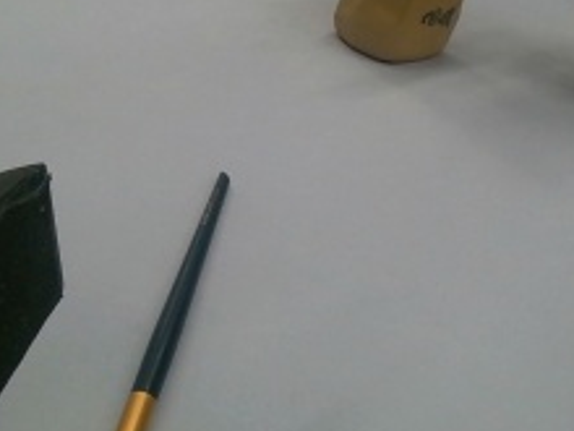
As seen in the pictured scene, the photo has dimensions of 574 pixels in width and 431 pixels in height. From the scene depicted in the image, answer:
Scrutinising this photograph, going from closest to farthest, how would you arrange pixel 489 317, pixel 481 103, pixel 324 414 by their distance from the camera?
pixel 324 414 → pixel 489 317 → pixel 481 103

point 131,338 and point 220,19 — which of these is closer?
point 131,338

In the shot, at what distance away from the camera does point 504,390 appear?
7.17 inches

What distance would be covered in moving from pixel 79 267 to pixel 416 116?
0.204m

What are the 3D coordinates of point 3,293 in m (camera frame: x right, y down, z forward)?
(-0.038, 0.010, 0.076)

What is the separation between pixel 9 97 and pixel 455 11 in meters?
0.276

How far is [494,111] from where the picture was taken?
340 millimetres

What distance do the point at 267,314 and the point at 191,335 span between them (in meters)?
0.026

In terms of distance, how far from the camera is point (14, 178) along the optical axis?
0.273 ft

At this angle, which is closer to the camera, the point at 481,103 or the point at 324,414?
the point at 324,414

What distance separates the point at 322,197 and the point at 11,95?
0.151 meters

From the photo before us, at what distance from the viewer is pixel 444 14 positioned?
0.356 metres

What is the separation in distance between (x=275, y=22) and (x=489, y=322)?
266 millimetres

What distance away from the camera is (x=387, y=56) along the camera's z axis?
36.0 cm

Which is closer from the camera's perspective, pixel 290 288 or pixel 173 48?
pixel 290 288

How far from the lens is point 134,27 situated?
340mm

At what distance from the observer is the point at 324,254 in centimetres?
21.5

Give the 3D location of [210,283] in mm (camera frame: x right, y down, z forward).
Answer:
(-26, 23, 192)

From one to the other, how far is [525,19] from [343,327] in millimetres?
417

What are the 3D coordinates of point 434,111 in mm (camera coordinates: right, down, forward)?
(85, -61, 326)

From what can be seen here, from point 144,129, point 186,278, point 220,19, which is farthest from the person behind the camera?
point 220,19

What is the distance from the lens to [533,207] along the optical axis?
0.871 ft

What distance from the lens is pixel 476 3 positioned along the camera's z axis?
1.662 feet
